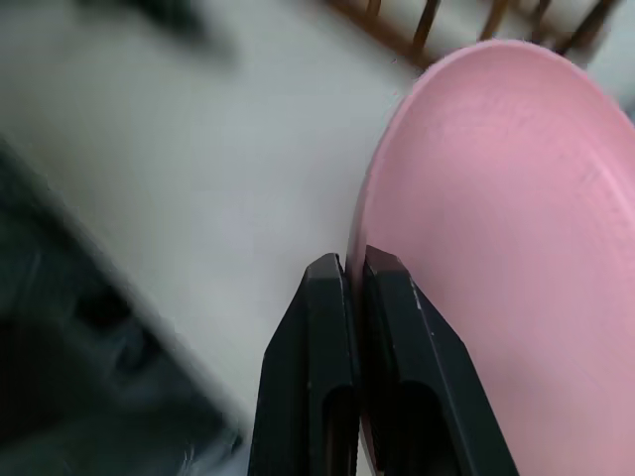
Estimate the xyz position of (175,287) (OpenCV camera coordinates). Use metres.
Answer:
(-0.072, 0.026, 0.204)

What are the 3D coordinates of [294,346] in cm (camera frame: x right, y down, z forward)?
(-0.3, 1.9, 6.7)

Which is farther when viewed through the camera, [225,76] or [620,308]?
[225,76]

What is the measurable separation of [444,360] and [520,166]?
12.4cm

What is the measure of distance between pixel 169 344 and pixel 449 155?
15.3cm

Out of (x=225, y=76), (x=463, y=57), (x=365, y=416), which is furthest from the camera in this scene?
(x=225, y=76)

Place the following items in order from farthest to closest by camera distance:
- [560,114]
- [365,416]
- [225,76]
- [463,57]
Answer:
[225,76], [560,114], [463,57], [365,416]

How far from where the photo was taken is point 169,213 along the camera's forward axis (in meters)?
0.222

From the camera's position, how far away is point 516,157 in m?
0.157

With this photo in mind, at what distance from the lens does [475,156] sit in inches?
5.74

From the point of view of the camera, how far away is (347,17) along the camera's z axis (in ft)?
0.969

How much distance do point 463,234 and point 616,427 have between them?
10.2 centimetres

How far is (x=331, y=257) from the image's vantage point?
89 mm

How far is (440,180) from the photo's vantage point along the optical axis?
135 millimetres

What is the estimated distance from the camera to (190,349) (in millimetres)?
191

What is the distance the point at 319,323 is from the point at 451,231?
82 millimetres

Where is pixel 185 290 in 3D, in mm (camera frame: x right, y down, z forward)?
(-66, 27, 203)

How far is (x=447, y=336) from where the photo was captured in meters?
0.067

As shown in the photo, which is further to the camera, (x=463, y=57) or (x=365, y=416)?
(x=463, y=57)

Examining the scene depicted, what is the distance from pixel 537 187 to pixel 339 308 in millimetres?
133

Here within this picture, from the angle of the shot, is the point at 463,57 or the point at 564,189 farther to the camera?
the point at 564,189

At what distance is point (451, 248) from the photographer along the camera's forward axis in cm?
13.1

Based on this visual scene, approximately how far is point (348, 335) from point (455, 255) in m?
0.078
